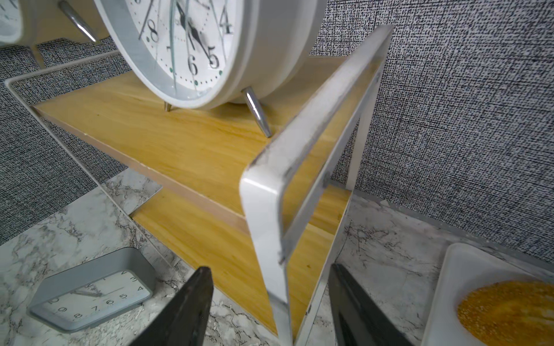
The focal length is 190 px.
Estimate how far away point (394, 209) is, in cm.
45.6
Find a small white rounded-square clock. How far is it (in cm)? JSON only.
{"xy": [89, 293], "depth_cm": 31.8}
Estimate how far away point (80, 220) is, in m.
0.544
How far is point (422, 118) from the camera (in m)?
0.357
